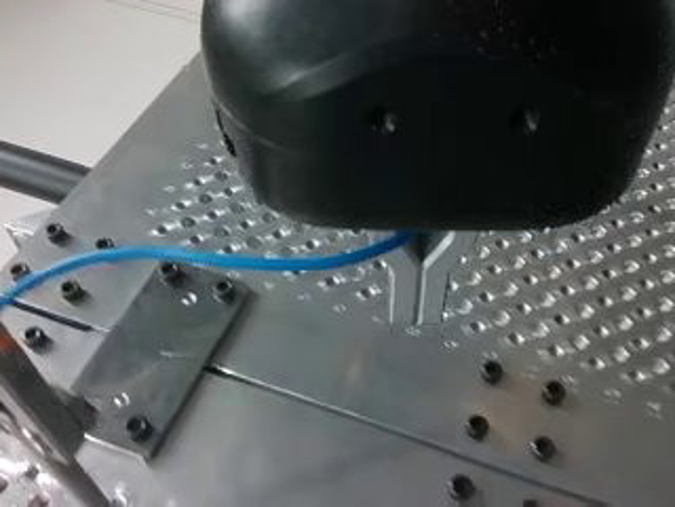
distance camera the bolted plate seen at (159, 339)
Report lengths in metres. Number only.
0.313
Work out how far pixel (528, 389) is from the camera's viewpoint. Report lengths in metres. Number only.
0.303
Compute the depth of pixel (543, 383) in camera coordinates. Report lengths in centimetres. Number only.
30.5
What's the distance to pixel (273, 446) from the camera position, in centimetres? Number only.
28.4
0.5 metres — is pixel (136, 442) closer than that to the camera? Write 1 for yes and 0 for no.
1
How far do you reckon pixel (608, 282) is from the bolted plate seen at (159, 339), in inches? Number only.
9.3
